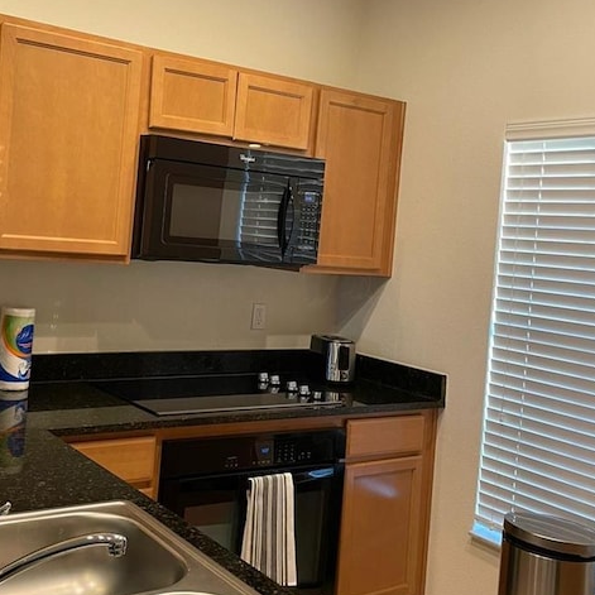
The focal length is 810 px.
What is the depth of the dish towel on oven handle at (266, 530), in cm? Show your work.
Edges: (278, 472), (283, 586)
True size ~ 39.2 cm
Size in the image = sqrt((283 - 278)**2 + (586 - 472)**2) = 114 px
Depth = focal length * true size / size in the image = 810 * 39.2 / 114 = 278.5 cm
